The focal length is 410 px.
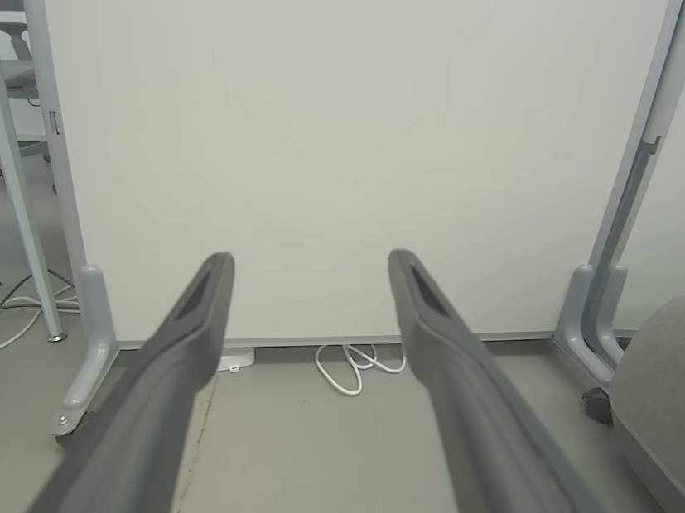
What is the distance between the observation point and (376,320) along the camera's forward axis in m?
0.831

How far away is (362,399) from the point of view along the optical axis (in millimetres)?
802

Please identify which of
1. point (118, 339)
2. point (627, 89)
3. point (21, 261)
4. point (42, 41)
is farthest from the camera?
point (21, 261)

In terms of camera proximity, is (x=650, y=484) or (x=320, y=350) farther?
(x=320, y=350)

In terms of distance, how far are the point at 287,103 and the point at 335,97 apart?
0.252ft

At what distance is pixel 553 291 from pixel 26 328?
3.906 ft

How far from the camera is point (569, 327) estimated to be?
889mm

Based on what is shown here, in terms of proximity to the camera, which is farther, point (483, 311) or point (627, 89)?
point (483, 311)

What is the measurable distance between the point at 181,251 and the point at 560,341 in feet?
2.625

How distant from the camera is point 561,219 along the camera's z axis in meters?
0.779

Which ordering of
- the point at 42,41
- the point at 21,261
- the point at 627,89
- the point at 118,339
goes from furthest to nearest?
the point at 21,261 > the point at 118,339 > the point at 627,89 > the point at 42,41

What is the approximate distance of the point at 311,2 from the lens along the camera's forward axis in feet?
1.848

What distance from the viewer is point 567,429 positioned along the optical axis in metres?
0.764

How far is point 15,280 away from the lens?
3.600 ft

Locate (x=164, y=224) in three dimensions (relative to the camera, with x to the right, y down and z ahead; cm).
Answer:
(-30.9, -5.6, 68.5)

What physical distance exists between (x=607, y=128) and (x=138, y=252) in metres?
0.858

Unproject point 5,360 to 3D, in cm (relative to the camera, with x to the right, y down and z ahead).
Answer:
(-71.4, 22.2, 81.8)

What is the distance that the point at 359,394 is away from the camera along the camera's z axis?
813 millimetres

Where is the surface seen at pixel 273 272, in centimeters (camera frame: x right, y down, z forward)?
(-12.8, 2.9, 75.3)

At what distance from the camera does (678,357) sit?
54.4cm

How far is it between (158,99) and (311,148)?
0.249 metres

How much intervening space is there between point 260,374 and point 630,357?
647 millimetres

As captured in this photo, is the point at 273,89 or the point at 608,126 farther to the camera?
the point at 608,126
